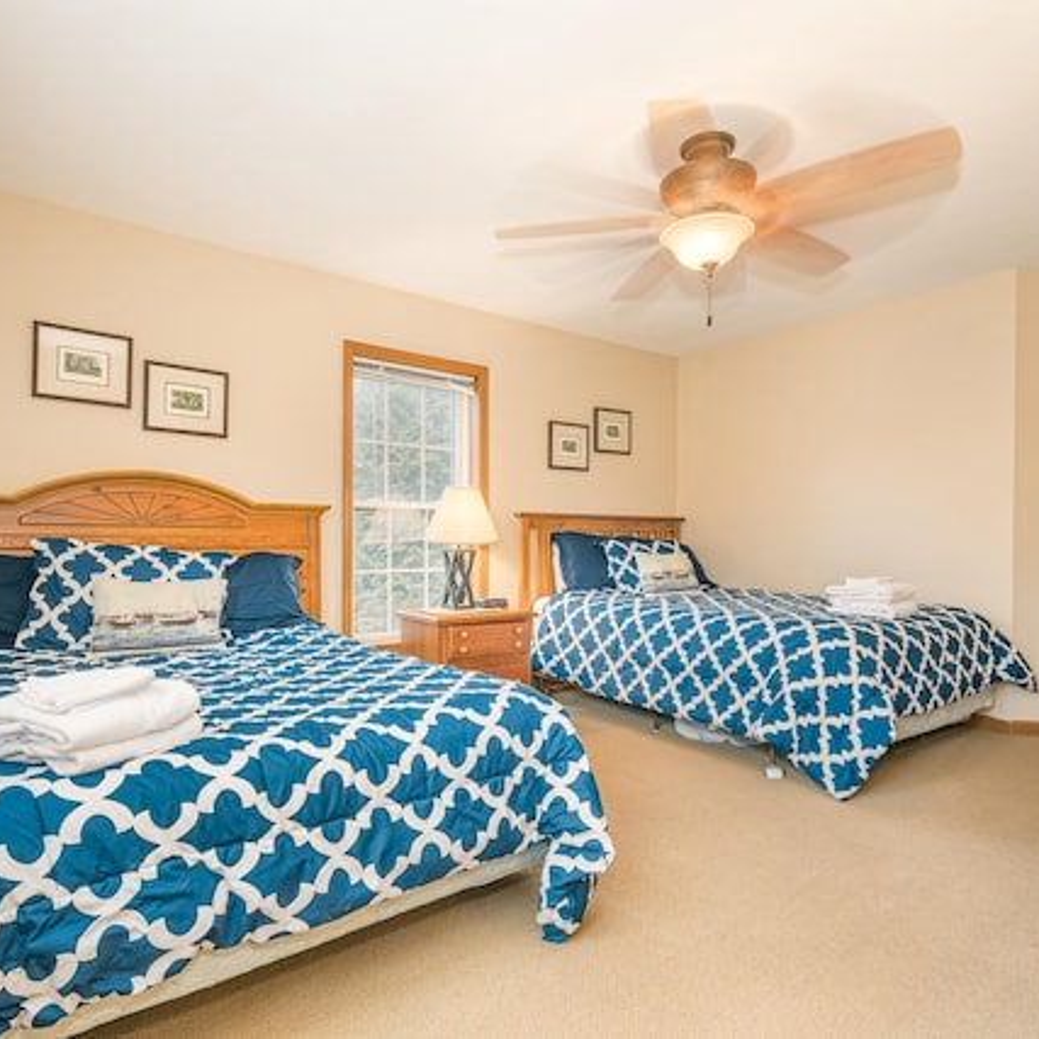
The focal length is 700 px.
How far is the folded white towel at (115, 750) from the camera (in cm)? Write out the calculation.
Edges: (53, 772), (203, 726)
Real size ≈ 30.8 cm
Size in the image = √((203 - 53)² + (772 - 726)²) = 157 px
Distance from the camera = focal length · real size / size in the image = 700 · 30.8 / 157 = 137.3 cm
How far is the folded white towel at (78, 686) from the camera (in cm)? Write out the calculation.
Edges: (16, 696), (156, 676)
Real size ≈ 28.7 cm
Size in the image = √((156 - 16)² + (696 - 676)²) = 141 px
Distance from the camera = focal length · real size / size in the image = 700 · 28.7 / 141 = 142.5 cm
